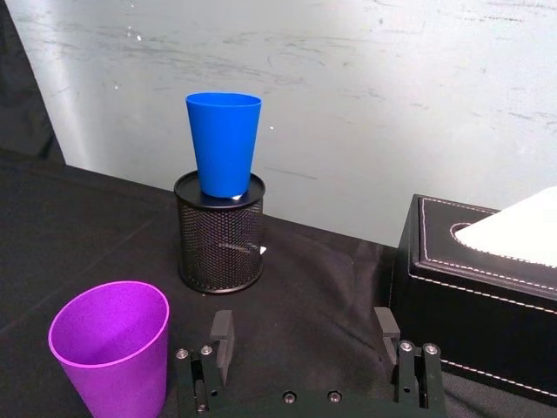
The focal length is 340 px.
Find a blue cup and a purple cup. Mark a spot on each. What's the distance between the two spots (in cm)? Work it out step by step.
Blue cup: at (224, 144), depth ≈ 27.5 cm
Purple cup: at (111, 352), depth ≈ 23.8 cm
Offset across the image ≈ 16.9 cm
Depth offset = 27.5 - 23.8 = 3.7 cm
Total distance = sqrt(offset across the image^2 + depth offset^2) = sqrt(16.9^2 + 3.7^2) = 17.3 cm
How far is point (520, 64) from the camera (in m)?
0.503
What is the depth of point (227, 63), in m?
0.677
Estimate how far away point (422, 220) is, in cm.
29.5
